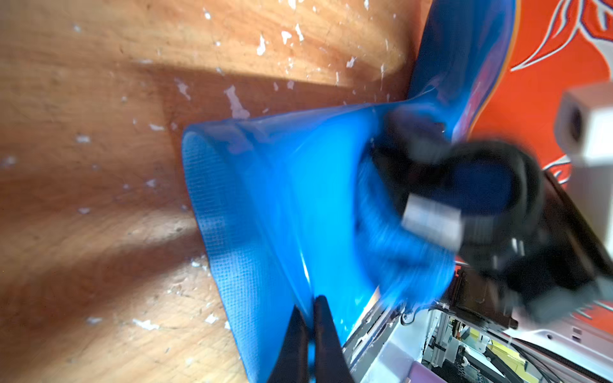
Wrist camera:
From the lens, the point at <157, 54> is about 7.9cm away.
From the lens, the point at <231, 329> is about 12.6cm away.
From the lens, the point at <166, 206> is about 9.1cm away.
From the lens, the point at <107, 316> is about 8.3cm away.
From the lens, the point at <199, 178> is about 9.1cm away.
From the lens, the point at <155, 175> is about 8.6cm away.
